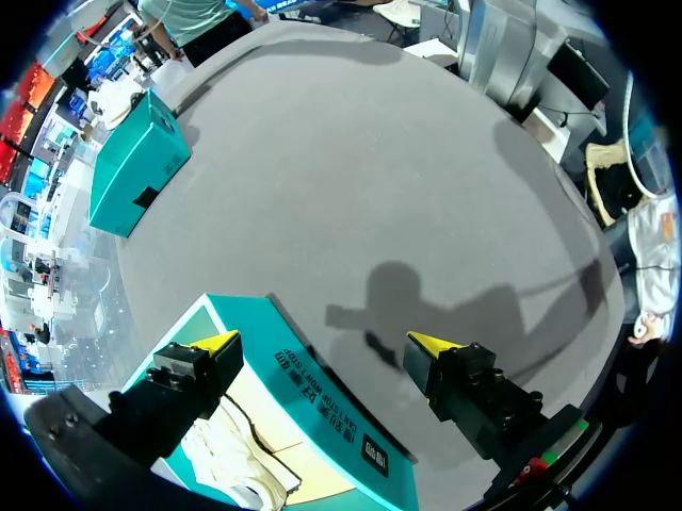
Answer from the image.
- Which one is deeper in the image, the point at (275, 339) or the point at (492, 196)?
- The point at (492, 196) is the farther one.
- Which is nearest the camera out of the point at (341, 104) and the point at (485, 168)?
- The closer one is the point at (485, 168).
- What's the distance from my viewpoint to the point at (375, 70)?
- About 38.4 cm from the camera.
